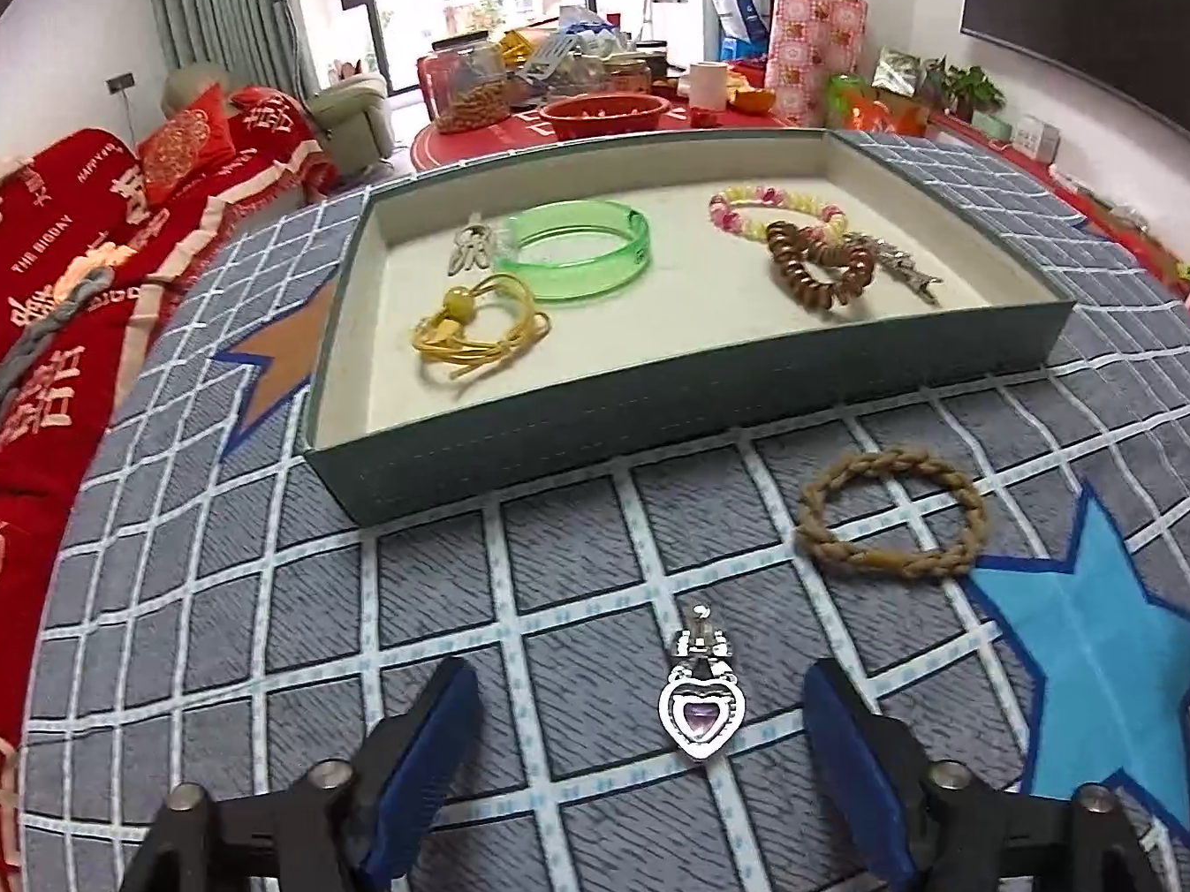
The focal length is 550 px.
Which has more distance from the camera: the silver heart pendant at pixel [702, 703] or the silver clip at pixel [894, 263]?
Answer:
The silver clip, it's more distant.
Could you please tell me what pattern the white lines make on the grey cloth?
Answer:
The white lines cross to form a grid of checks.
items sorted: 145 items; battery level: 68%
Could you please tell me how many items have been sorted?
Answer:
145 items
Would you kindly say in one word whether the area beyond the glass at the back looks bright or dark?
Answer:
Bright
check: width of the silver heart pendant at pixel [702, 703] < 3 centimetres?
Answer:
yes
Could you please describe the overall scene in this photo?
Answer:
A shallow box holding bracelets, hair ties and small silvery trinkets sits on a grey checked cloth, with a braided band and a heart-shaped trinket lying in front of it. The dark gripper's two blue-padded fingers are at the bottom of the view. Behind are a living area with red covers on the seating, a cluttered red table and a bright window or doorway.
